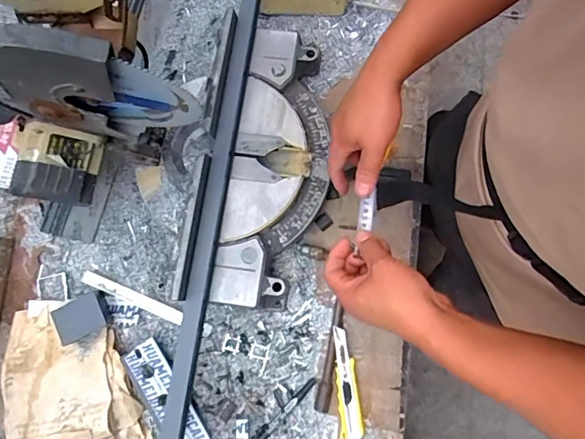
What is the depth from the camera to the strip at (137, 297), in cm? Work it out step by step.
Edge pixels: (82, 275), (182, 320)
True span parallel to the image plane: about 18.5 cm
Span in pixels = sqrt((182 - 82)^2 + (320 - 275)^2) = 110 px
Focal length: about 460 px
Distance = focal length * true span / span in pixels = 460 * 18.5 / 110 = 77.4 cm
